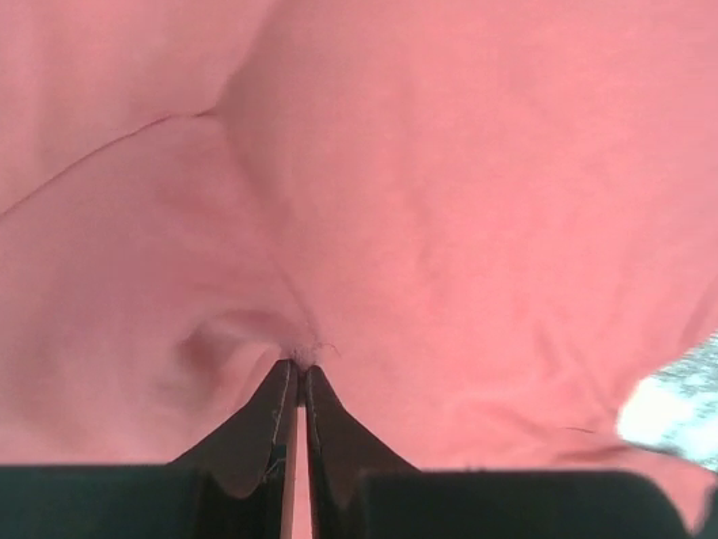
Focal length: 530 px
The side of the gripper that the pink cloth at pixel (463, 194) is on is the right.
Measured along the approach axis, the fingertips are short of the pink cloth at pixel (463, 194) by 7.8 cm.
